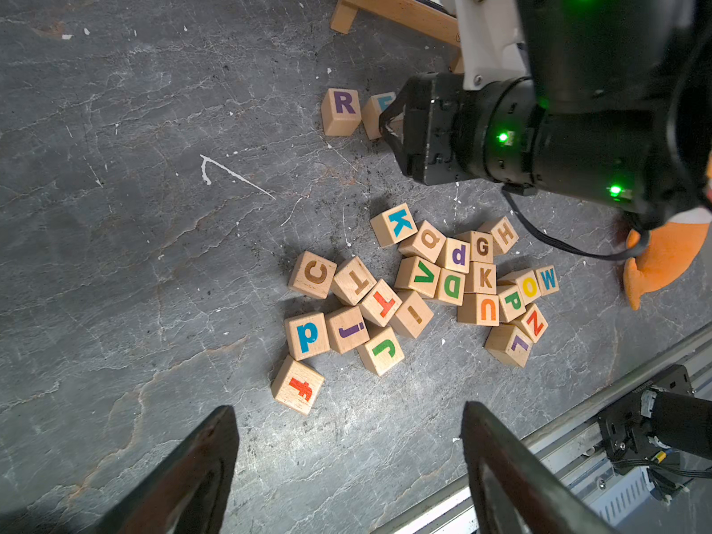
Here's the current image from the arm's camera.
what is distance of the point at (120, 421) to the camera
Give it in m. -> Roughly 0.214 m from the viewpoint.
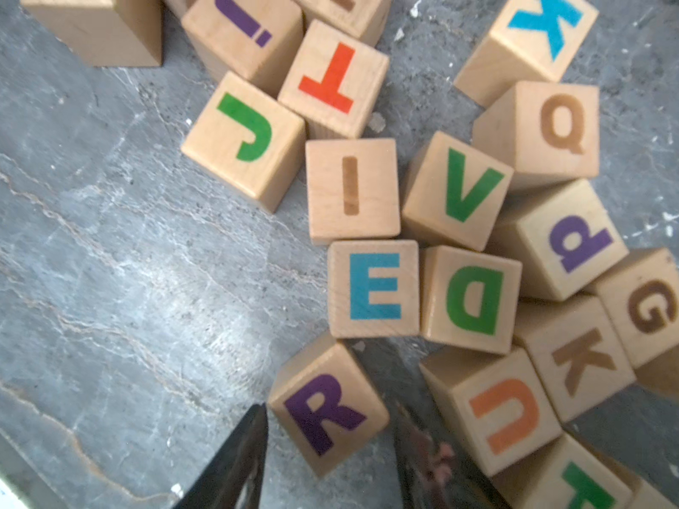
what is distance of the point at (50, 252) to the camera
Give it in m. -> Roughly 0.115 m from the viewpoint.
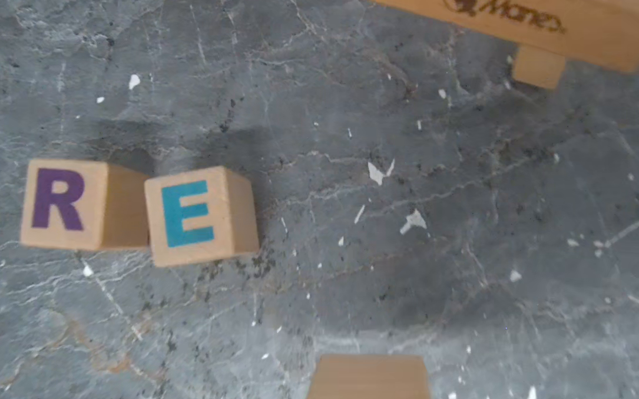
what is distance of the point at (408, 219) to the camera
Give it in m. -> Roughly 0.161 m from the viewpoint.
